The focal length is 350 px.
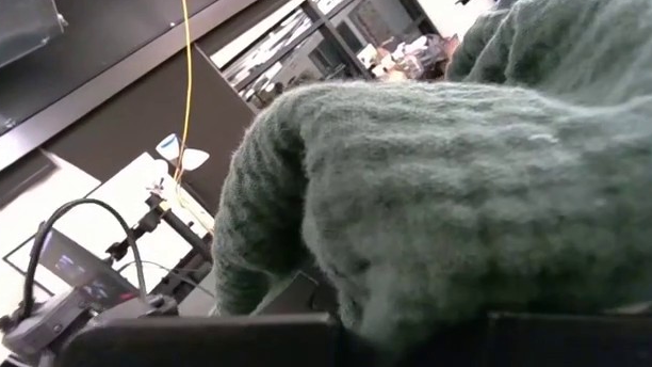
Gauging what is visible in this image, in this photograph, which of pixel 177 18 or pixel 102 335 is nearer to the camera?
pixel 102 335

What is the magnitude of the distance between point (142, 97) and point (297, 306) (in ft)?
9.361

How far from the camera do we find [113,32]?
7.924ft

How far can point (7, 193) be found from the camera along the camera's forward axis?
2.058m

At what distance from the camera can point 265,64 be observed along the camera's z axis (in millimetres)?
3086

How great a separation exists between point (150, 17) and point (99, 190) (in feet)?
4.345

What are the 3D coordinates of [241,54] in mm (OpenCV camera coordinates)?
(-736, -1114, 2992)

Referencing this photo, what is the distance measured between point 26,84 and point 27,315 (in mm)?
2548

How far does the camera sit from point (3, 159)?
2041 millimetres

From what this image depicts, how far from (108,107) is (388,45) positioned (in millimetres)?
2462

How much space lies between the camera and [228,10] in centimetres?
286.0

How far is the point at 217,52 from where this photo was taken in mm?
2838

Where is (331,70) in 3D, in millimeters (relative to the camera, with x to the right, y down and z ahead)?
(56, -1086, 3343)

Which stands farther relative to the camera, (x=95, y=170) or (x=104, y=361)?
(x=95, y=170)

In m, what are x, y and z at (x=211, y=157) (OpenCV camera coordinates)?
(-0.887, -0.201, 2.666)

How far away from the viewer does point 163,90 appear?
101.37 inches

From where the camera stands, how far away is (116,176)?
7.698ft

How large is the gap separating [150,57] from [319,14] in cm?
153.1

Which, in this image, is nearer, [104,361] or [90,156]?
[104,361]

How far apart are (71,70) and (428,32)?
298.7 cm

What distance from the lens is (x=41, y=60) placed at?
2191mm
